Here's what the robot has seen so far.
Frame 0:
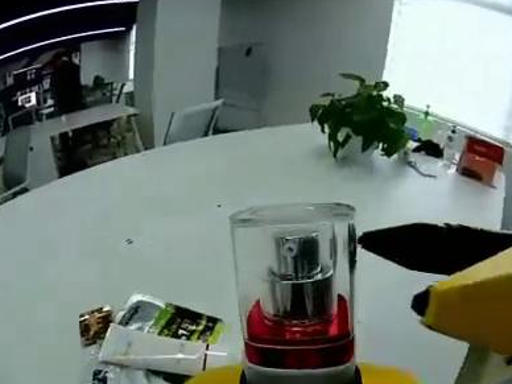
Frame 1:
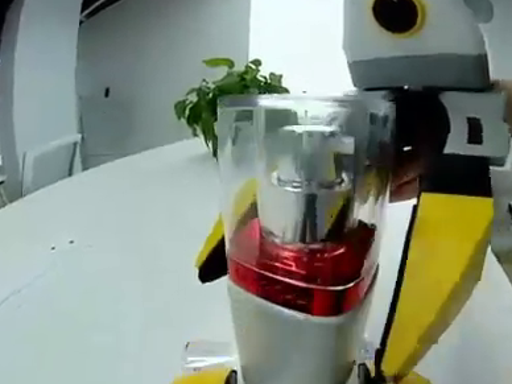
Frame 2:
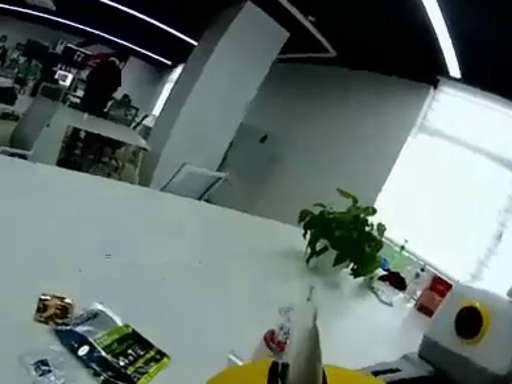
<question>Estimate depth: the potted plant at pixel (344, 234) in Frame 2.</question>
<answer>0.980 metres</answer>
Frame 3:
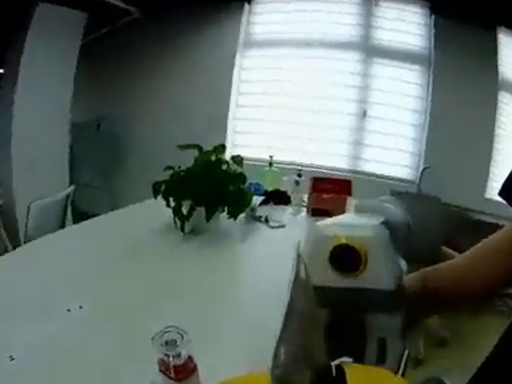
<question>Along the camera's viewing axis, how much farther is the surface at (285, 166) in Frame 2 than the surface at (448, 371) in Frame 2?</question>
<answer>3.243 metres</answer>
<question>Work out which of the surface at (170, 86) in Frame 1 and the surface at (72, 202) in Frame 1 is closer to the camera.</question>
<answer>the surface at (72, 202) in Frame 1</answer>
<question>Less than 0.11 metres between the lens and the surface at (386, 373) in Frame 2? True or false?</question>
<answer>false</answer>
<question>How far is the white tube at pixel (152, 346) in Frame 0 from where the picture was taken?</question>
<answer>0.297 metres</answer>
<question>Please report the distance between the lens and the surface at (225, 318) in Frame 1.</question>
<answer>0.217 metres</answer>
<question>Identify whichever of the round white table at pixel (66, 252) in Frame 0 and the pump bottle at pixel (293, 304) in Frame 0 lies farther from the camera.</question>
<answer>the round white table</answer>
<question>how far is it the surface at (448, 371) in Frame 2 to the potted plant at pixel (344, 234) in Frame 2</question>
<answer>0.877 metres</answer>
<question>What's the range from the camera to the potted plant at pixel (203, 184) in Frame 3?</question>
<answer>0.986 metres</answer>
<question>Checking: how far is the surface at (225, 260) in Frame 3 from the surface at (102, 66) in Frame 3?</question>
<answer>3.473 metres</answer>
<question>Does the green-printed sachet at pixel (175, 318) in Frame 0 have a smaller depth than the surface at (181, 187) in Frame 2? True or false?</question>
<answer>true</answer>
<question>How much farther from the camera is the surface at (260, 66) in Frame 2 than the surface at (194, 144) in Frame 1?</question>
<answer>1.790 metres</answer>
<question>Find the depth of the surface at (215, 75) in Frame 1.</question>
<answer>2.423 metres</answer>
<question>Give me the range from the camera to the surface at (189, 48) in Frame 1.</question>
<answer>2.419 metres</answer>
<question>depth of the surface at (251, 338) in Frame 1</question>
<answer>0.071 metres</answer>
